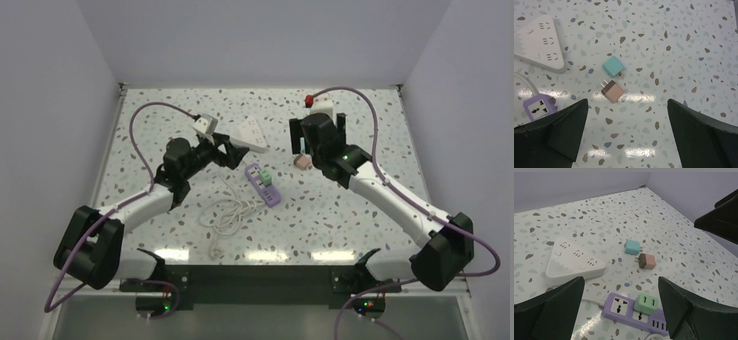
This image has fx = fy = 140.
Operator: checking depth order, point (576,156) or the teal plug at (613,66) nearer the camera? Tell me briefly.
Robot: Looks like point (576,156).
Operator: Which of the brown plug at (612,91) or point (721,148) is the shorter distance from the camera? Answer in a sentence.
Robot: Pretty sure it's point (721,148).
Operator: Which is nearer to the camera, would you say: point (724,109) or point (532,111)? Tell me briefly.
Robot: Going with point (532,111).
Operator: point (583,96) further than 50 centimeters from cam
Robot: No.
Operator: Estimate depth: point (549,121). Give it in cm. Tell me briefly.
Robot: 8.5 centimeters, roughly.
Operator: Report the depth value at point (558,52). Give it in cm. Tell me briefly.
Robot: Maybe 33.2 centimeters.
